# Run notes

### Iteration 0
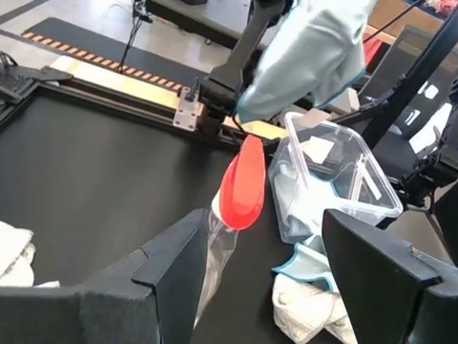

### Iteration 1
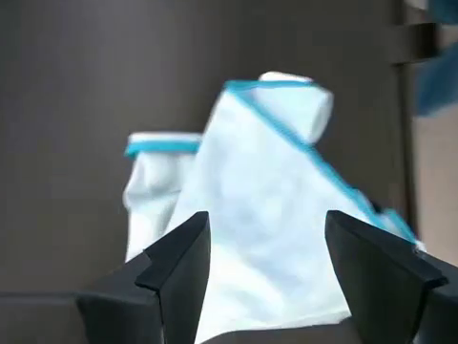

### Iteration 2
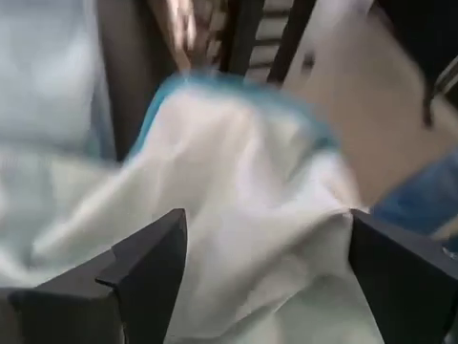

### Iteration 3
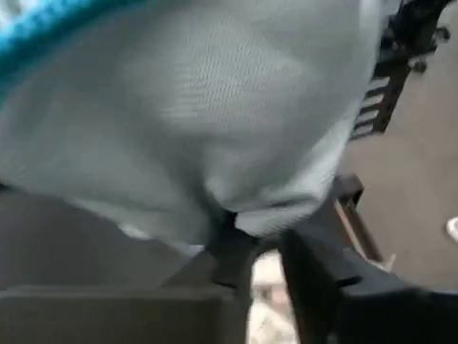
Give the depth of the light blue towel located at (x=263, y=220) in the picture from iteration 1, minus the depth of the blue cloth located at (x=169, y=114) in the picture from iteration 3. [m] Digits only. 0.113
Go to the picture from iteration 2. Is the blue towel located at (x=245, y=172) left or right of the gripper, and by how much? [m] left by 0.007
